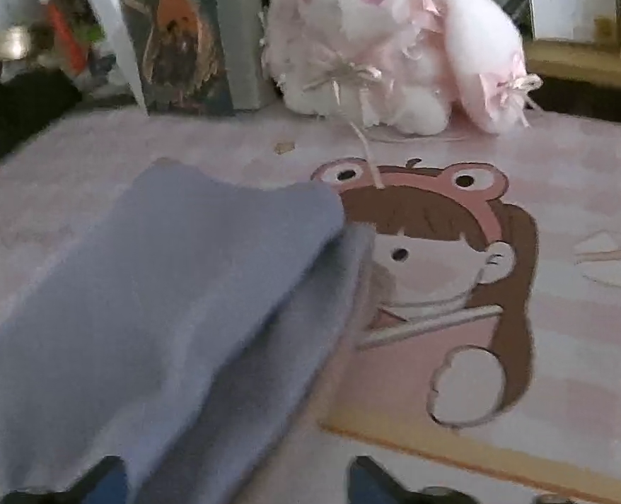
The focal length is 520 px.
### what depth is the spot at pixel <461, 16> at
Options: 56 cm | 34 cm
34 cm

### what depth is the spot at pixel <615, 184> at
Options: 53 cm | 87 cm | 145 cm | 32 cm
32 cm

### what depth is the spot at pixel <474, 165> at
Options: 36 cm | 10 cm | 15 cm | 23 cm
36 cm

